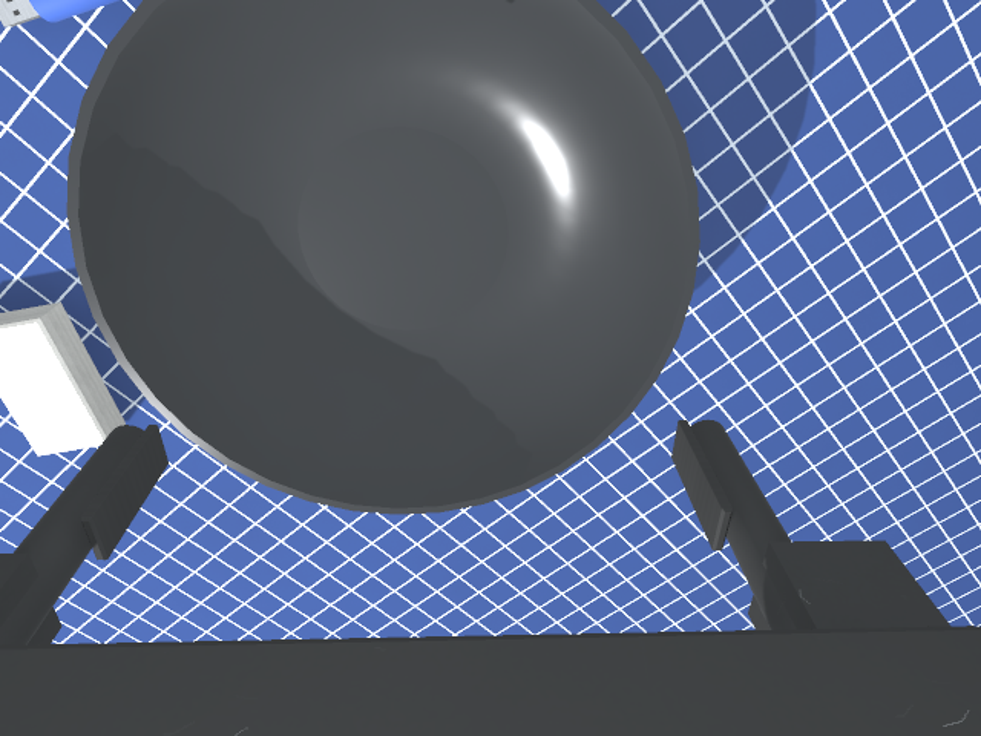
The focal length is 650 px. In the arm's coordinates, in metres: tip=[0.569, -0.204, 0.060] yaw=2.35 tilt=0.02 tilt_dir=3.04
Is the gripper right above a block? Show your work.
Block: pixel (52, 382)
Going straight down, the gripper lands at: (436, 262)
Gap right in the image ≈ -0.143 m
Gap up in the image ≈ -0.040 m
Image right, in the arm's axes = (cos(yaw), sin(yaw)) = (cos(2.35), sin(2.35)) = (-0.703, 0.711)
Image up, in the arm's axes = (-sin(yaw), cos(yaw)) = (-0.711, -0.703)
Move = gap right × image right + gap up × image up = -0.143 × (-0.703, 0.711) + (-0.040) × (-0.711, -0.703) = (0.129, -0.074) m
Target = tip + move = (0.569, -0.204) + (0.129, -0.074) = (0.698, -0.278) m
Length of the move = √(0.129² + (-0.074)²) = 0.149 m
Lined up (within 0.02 m)? 0.149 ≥ 0.02, so no
